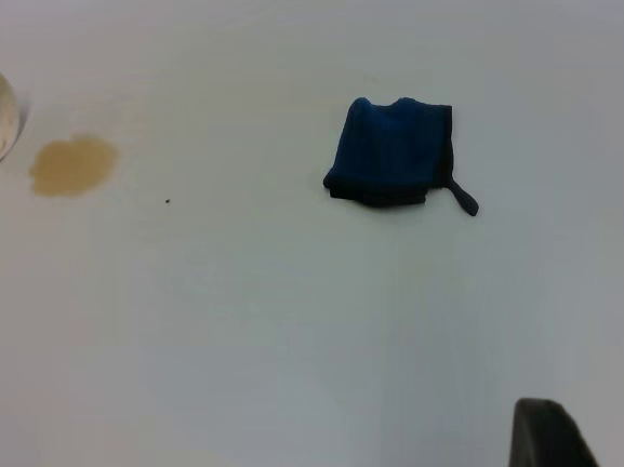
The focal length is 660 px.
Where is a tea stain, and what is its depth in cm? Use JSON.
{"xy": [68, 168], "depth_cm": 60.9}
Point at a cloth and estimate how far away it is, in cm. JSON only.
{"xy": [395, 154], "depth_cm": 59.9}
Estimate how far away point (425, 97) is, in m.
0.656
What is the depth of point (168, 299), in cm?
53.4
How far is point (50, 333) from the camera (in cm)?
51.9
